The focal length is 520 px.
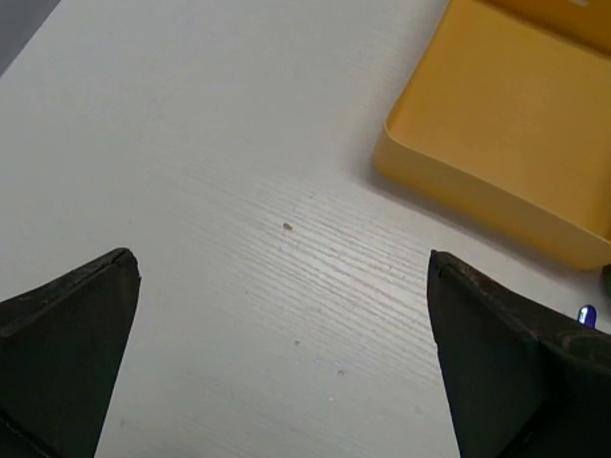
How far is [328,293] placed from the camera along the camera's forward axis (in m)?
0.357

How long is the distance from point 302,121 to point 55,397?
1.037ft

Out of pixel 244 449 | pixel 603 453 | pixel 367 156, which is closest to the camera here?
pixel 603 453

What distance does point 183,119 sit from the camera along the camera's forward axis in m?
0.387

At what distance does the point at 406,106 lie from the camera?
0.398 m

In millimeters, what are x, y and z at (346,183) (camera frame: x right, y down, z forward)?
(30, -34, 379)

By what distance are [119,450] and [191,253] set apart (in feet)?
0.427

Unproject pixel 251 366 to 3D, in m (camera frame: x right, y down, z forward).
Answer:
(-0.035, 0.089, 0.341)

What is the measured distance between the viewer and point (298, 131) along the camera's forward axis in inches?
15.31

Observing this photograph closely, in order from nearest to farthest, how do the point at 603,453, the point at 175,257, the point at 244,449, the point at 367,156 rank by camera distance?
the point at 603,453 → the point at 244,449 → the point at 175,257 → the point at 367,156

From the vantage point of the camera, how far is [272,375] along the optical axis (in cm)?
34.0

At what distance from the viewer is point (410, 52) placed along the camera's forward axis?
41.4 cm

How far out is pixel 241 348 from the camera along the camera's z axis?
0.344m

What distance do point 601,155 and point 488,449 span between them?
1.198ft

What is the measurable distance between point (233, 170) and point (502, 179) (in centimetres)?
19.9

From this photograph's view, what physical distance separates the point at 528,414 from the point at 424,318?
10.89 inches

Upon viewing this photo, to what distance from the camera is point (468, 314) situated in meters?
0.113

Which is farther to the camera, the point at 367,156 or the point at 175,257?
the point at 367,156

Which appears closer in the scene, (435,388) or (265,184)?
(435,388)

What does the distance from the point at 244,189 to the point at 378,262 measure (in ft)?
0.354

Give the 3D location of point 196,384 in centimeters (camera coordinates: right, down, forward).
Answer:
(-7.0, 9.9, 33.7)

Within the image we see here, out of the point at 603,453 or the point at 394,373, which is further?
the point at 394,373

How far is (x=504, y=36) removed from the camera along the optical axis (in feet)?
1.384
